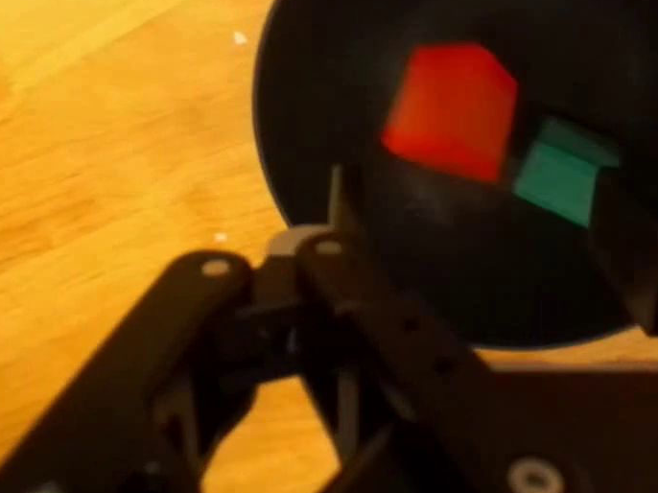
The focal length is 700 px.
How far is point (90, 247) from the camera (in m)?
0.357
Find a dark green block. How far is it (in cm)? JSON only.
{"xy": [560, 182], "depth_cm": 25.7}
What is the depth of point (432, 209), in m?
0.297
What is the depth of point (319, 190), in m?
0.270
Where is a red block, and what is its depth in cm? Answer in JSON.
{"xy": [455, 112], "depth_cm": 24.4}
